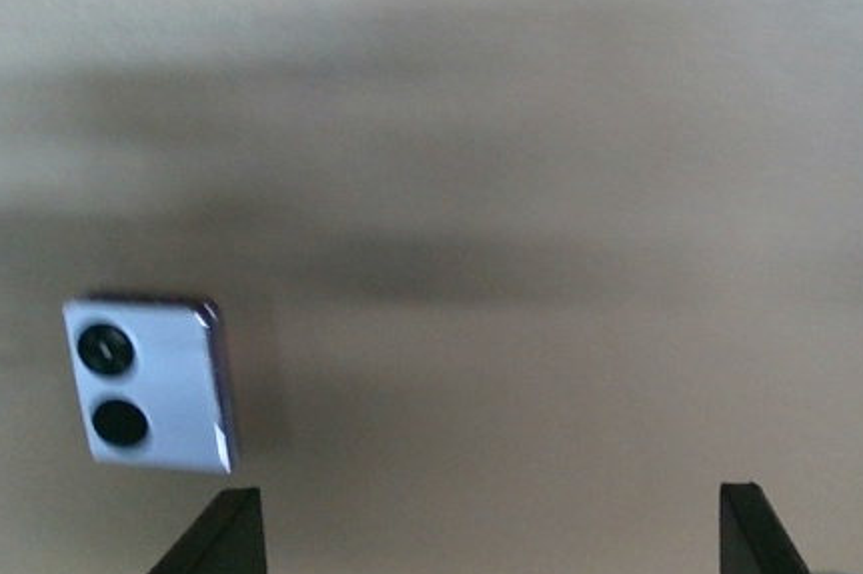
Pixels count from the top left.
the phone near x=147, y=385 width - 7.7 cm.
